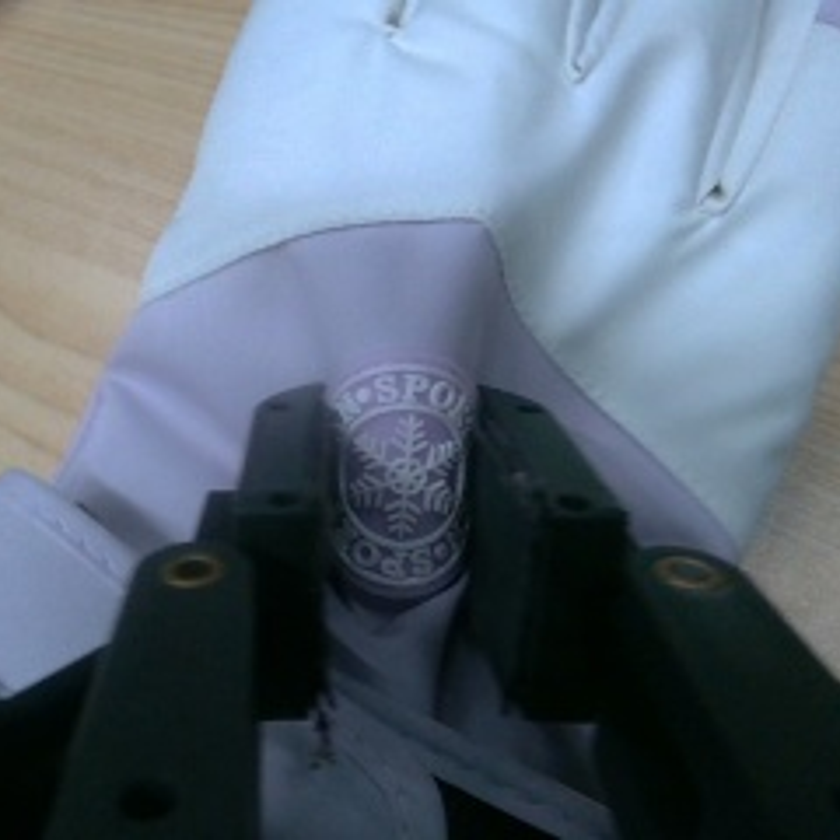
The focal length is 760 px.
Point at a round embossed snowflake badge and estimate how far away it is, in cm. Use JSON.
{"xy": [400, 404], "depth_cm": 8.7}
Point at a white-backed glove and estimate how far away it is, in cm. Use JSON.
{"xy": [537, 201], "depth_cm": 9.0}
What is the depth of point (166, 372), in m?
0.11
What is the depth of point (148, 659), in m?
0.06
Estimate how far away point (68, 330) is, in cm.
15.3
